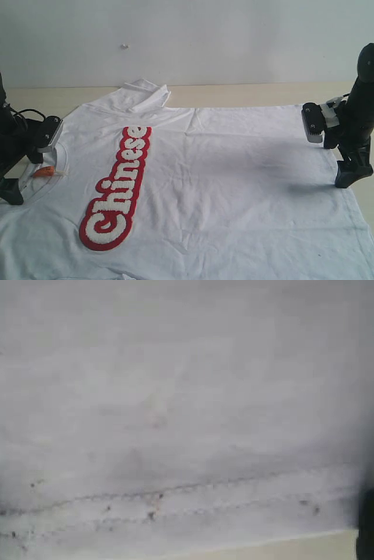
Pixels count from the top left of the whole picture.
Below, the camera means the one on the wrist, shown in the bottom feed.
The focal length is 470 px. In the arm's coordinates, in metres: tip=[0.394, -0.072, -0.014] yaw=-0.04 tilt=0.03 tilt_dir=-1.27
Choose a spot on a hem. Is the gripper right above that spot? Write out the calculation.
Hem: at (156, 509)
Going straight down, the gripper lands at: (171, 516)
Error right in the image ≈ -0.004 m
Error up in the image ≈ 0.001 m
Image right, in the arm's axes = (cos(yaw), sin(yaw)) = (cos(-0.04), sin(-0.04)) = (0.999, -0.040)
Image up, in the arm's axes = (-sin(yaw), cos(yaw)) = (0.040, 0.999)
Move = error right * image right + error up * image up = -0.004 * (0.999, -0.040) + 0.001 * (0.040, 0.999) = (-0.004, 0.001) m
Target = tip + move = (0.394, -0.072) + (-0.004, 0.001) = (0.390, -0.071) m
Distance to move = sqrt((-0.004)^2 + 0.001^2) = 0.004 m
Lined up (within 0.02 m)? 0.004 < 0.02, so yes
